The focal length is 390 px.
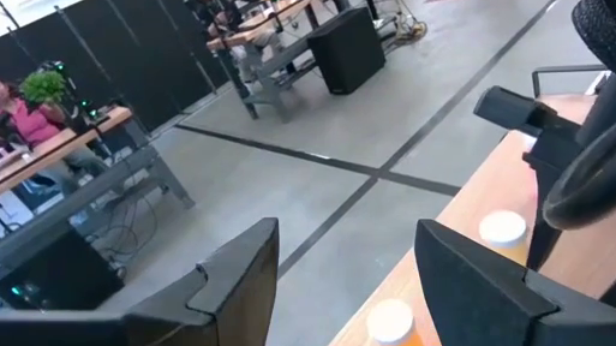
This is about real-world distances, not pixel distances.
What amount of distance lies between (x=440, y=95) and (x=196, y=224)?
6.269ft

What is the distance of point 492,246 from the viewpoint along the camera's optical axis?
0.759 ft

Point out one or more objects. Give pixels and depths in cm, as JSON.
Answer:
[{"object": "orange bottle", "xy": [395, 335], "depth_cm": 20.6}]

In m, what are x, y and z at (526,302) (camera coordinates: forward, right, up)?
(0.062, 0.036, -0.021)

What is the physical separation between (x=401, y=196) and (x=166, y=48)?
3.766 metres

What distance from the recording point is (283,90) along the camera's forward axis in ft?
13.917

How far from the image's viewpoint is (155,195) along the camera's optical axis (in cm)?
339.6

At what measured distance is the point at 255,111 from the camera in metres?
4.022

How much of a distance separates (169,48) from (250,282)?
5.105 meters

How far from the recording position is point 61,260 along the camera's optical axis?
2348 mm

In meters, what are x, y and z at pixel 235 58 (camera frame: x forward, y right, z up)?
(3.771, -0.695, 1.110)

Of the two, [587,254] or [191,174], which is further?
[191,174]

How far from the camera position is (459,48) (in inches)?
125.80

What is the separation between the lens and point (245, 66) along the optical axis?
12.024 feet

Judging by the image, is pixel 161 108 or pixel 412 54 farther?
pixel 161 108

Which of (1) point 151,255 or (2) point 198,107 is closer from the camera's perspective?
(1) point 151,255

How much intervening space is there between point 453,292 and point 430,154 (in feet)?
7.273

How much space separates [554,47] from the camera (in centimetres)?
253.3
